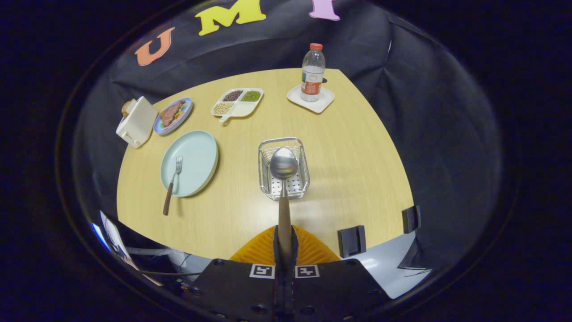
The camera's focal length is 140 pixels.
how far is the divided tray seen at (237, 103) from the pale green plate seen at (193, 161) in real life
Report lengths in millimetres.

Measured point to point, the pale green plate seen at (193, 161) and the divided tray seen at (237, 103) are 252 millimetres apart.

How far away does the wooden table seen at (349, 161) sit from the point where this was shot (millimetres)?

The depth of the wooden table seen at (349, 161) is 319 millimetres.

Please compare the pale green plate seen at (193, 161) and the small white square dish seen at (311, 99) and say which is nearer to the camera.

Between the pale green plate seen at (193, 161) and the small white square dish seen at (311, 99), the lens is nearest to the pale green plate.

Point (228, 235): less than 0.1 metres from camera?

No.

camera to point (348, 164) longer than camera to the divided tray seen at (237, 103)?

No.

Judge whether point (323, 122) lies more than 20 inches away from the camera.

No.

